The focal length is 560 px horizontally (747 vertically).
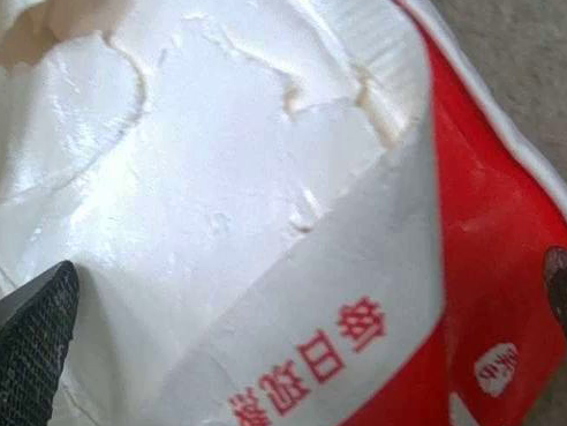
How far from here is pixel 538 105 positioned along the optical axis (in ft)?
0.525

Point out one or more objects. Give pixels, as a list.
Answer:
- crumpled red-and-white packet (252, 226)

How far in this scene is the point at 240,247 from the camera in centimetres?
10.5

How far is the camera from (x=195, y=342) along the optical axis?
10.9cm

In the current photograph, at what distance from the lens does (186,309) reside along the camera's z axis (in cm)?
10.8
